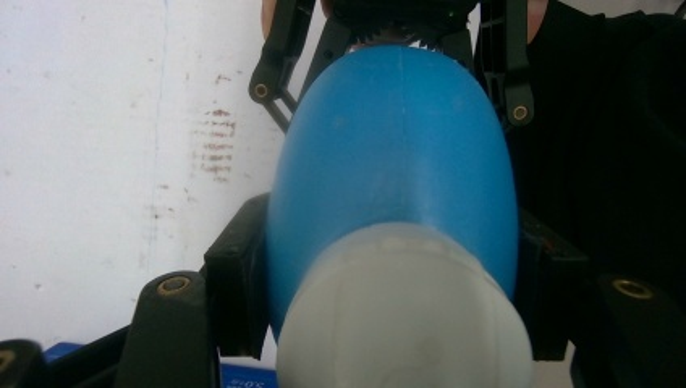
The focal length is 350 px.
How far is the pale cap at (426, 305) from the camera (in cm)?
5.8
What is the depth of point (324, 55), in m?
0.184
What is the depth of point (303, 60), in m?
0.342
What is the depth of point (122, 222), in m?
0.360
